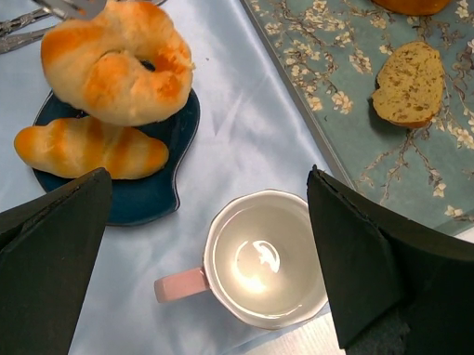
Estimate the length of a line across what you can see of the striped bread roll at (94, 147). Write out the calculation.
True span ≈ 13.0 cm
Opposite edges: (15, 146), (167, 149)
Span in the image = √((167 - 15)² + (149 - 146)²) = 152 px
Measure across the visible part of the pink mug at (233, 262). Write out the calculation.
True span ≈ 6.7 cm
Opposite edges: (222, 209), (247, 322)
Span in the image = √((247 - 222)² + (322 - 209)²) = 116 px
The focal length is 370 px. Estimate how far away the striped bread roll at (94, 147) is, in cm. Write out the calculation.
Depth = focal length × true span / span in the image = 370 × 13.0 / 152 = 31.6 cm
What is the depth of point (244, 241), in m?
0.316
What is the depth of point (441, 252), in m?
0.068
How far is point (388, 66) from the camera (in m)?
0.381
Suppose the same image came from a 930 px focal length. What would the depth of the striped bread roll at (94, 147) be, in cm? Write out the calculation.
Depth = focal length × true span / span in the image = 930 × 13.0 / 152 = 79.5 cm
